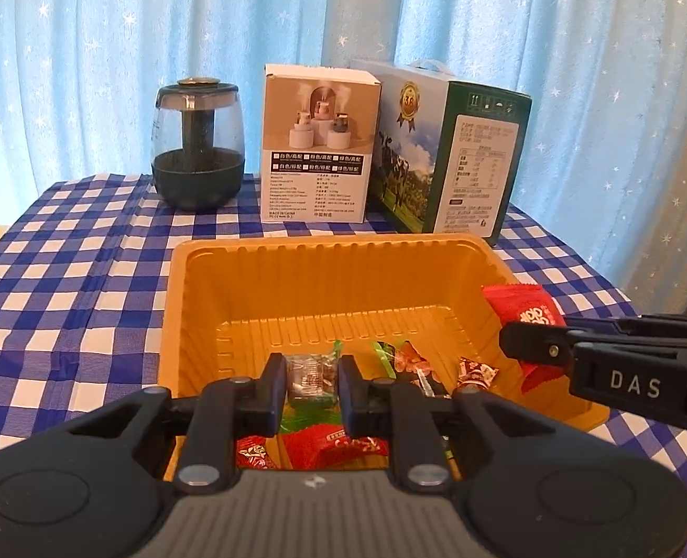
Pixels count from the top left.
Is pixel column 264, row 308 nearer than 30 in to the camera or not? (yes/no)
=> yes
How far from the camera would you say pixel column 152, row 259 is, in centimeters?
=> 37.8 cm
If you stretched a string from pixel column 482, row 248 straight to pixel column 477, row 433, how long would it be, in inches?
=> 11.5 in
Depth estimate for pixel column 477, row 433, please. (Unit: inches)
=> 3.0 in
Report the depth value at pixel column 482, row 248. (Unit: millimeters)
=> 344 mm
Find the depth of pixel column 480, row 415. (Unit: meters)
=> 0.083 m
